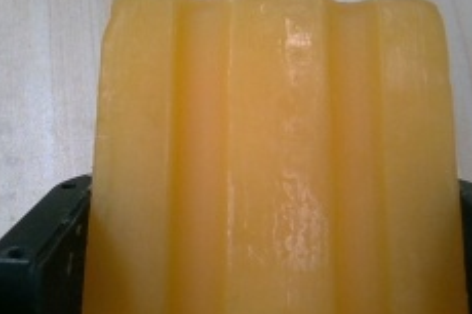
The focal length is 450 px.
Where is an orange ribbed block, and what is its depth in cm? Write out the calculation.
Location: (276, 278)
Opposite edges: (93, 201), (456, 201)
Span in pixels = 456 - 93 = 363 px
Real span ≈ 6.5 cm
Depth = focal length · real span / span in pixels = 450 · 6.5 / 363 = 8.1 cm
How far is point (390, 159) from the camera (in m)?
0.079
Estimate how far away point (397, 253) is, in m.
0.076
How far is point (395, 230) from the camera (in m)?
0.077
